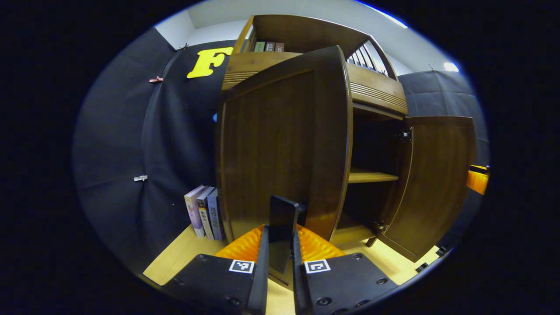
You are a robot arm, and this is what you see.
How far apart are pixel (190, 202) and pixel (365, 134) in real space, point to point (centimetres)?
Approximately 82.3 centimetres.
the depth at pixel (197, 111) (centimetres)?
Approximately 65.9 centimetres.
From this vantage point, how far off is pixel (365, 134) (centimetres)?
Depth: 56.2 centimetres.
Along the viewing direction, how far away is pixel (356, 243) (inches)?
18.3 inches.
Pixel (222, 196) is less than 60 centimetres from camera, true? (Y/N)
Y
